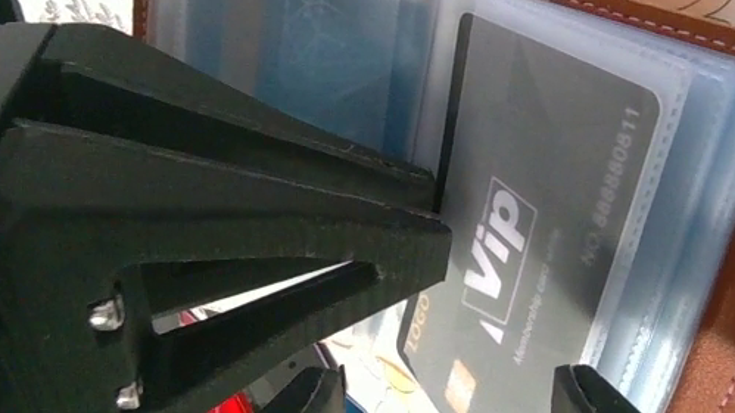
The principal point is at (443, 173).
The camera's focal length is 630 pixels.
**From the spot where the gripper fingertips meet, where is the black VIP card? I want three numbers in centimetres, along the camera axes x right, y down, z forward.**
(1.7, -4.3, 1.7)

